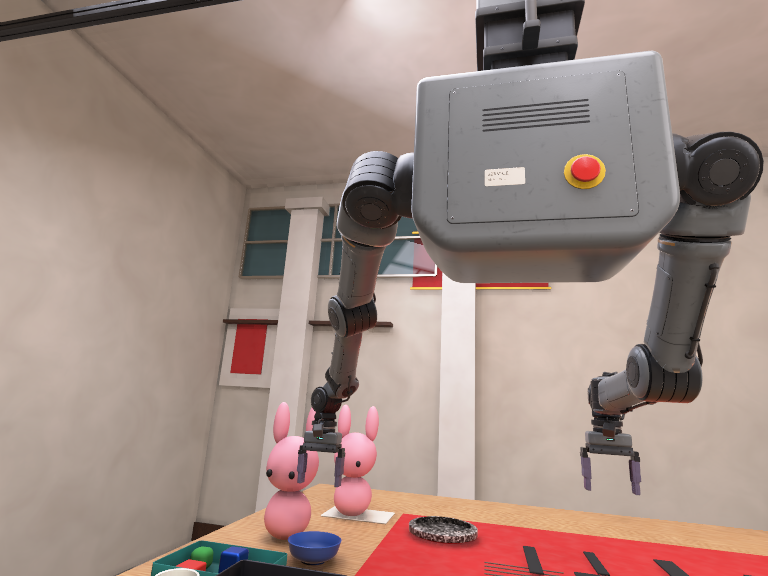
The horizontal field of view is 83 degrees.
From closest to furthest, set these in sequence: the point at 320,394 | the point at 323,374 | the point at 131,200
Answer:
the point at 320,394 → the point at 131,200 → the point at 323,374

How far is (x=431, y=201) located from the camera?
573mm

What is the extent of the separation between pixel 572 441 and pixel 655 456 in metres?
0.539

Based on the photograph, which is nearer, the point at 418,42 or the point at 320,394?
the point at 320,394

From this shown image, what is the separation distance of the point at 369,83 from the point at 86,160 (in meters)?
1.815

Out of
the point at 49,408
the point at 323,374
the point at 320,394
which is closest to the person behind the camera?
the point at 320,394

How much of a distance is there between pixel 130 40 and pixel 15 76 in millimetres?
660

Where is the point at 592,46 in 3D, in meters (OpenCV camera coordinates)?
(1.181, -1.368, 2.450)

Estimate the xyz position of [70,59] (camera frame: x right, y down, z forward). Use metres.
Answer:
(-1.832, -1.335, 2.527)

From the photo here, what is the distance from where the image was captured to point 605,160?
1.748 ft

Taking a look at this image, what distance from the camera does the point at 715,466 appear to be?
9.583 feet

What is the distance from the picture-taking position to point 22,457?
2.258m

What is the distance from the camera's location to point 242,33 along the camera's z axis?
2.501 meters

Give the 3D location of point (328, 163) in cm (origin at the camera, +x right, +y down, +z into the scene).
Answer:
(-49.1, -110.2, 382.8)

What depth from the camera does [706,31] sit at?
2314mm

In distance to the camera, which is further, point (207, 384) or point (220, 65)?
point (207, 384)

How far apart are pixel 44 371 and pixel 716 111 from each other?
4.447m

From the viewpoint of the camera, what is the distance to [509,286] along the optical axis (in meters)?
3.518

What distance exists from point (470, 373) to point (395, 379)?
0.638 meters

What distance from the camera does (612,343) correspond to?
3260 mm

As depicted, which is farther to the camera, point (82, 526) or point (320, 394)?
point (82, 526)

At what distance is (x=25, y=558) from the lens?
227.1 centimetres

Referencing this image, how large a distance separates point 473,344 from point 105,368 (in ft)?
8.272
